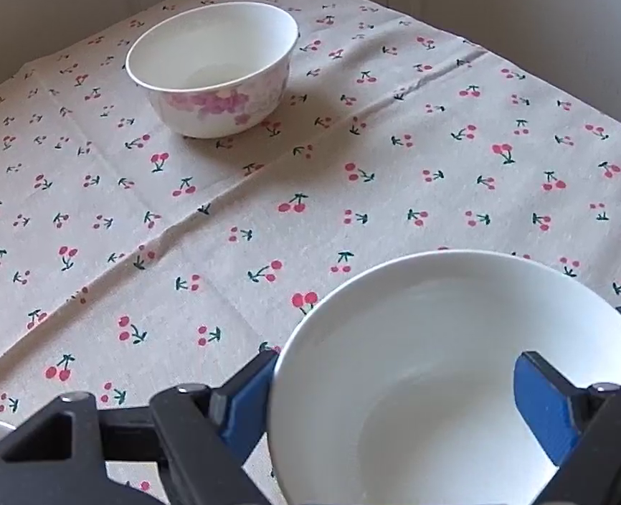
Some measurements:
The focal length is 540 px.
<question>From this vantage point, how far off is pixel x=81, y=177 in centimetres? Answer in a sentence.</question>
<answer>I'd say 32.4 centimeters.</answer>
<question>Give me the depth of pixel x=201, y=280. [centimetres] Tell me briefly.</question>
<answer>26.2 centimeters.</answer>
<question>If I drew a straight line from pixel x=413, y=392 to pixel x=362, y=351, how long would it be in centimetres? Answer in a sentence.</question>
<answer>That's roughly 2.3 centimeters.</answer>
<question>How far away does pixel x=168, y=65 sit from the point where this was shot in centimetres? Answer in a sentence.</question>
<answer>It's about 34.0 centimeters away.</answer>
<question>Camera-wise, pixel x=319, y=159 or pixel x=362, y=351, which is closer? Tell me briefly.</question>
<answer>Pixel x=362, y=351.</answer>
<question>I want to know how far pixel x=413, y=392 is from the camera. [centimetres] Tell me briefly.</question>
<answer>Looks like 16.5 centimeters.</answer>
